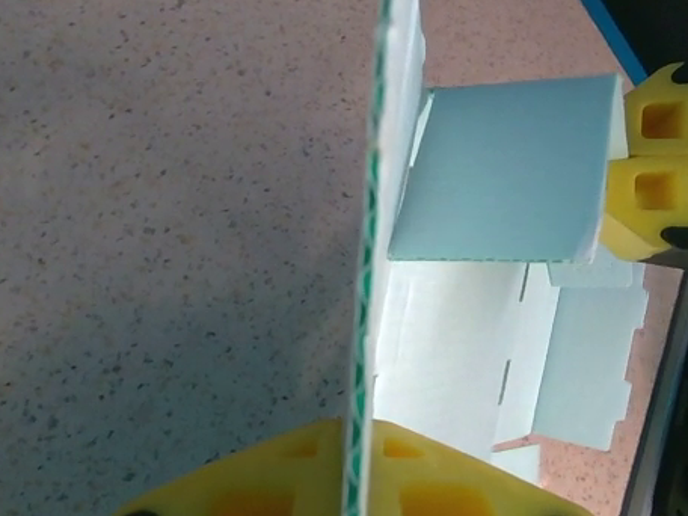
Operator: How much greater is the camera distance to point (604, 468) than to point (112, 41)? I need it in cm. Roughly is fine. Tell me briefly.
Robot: Estimated 14cm.
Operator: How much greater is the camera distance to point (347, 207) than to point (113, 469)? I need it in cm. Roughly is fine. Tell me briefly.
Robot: Estimated 10cm.
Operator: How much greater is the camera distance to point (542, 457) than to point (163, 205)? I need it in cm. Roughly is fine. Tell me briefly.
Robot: Estimated 11cm.
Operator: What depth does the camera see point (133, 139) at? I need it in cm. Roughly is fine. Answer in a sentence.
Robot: That's 26cm.
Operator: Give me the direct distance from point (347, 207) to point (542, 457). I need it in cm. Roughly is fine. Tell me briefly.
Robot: Around 20cm, point to point.
